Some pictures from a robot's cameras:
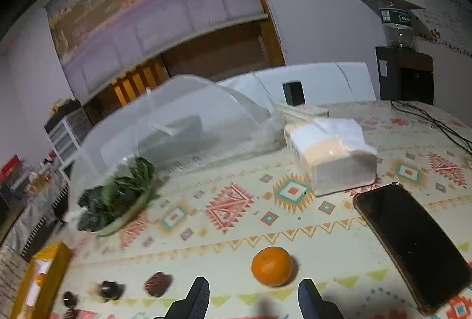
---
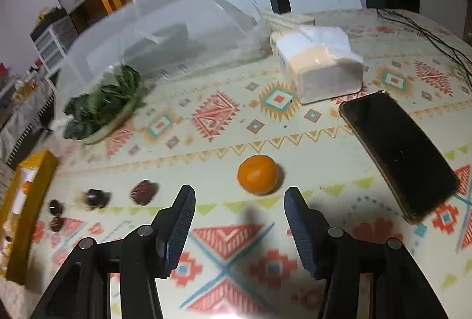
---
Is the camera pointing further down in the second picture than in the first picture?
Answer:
yes
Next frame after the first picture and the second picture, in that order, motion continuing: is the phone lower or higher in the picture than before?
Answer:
higher
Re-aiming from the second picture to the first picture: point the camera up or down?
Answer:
up
